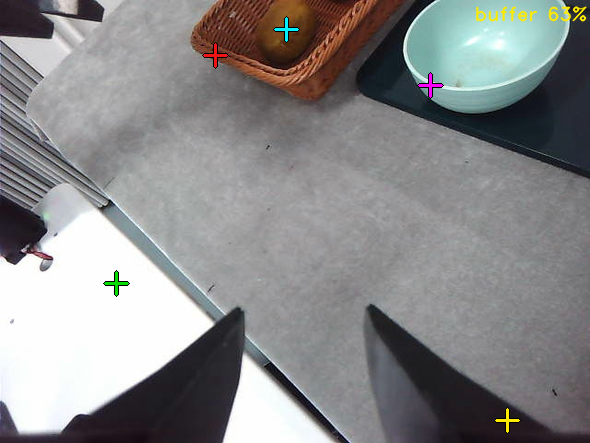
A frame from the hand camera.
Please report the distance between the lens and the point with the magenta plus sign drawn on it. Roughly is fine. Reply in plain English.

The depth is 33 centimeters.

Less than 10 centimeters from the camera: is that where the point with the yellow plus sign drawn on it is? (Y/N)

Y

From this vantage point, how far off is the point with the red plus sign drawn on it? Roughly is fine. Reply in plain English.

It's about 44 centimeters away.

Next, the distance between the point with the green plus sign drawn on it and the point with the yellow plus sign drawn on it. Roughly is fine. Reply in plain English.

42 centimeters or so.

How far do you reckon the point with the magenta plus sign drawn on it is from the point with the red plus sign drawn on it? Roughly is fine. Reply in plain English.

23 centimeters or so.

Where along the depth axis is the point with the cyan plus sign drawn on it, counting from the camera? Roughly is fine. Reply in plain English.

Its depth is about 44 centimeters.

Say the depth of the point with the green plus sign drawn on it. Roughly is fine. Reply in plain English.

43 centimeters from the camera.

